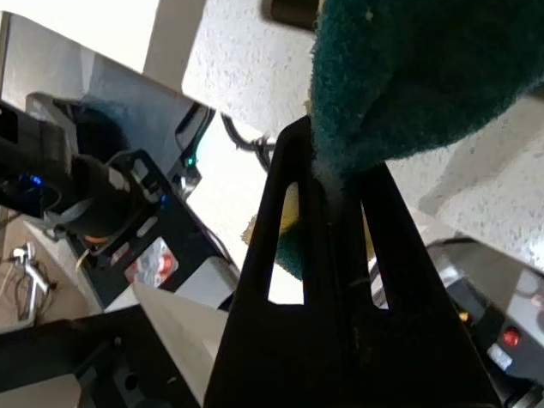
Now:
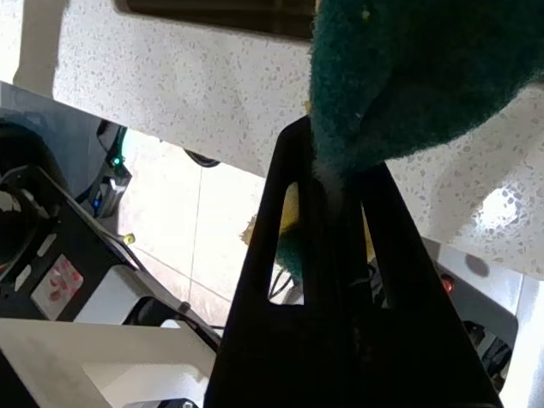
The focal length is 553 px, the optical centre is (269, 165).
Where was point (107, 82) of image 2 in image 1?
[239, 83]
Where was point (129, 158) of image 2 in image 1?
[201, 160]
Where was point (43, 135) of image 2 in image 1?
[123, 125]
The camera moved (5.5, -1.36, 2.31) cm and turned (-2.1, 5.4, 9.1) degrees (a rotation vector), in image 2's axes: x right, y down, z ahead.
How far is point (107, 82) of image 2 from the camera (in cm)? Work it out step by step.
In image 1: (239, 83)
Lens distortion: small
Without the rotation = (239, 83) rotated by (2.1, -5.4, -9.1) degrees = (172, 71)
Parallax in x = 172 − 107 = 65 px
Pixels from centre = 172 − 269 = -97 px
Depth = (focal length × move right − pixels from centre × move ahead) / parallax = (553 × 5.5 − (-97) × 2.31) / 65 = (3041.5 − (-224.07)) / 65 = 3265.57 / 65 = 50.2 cm
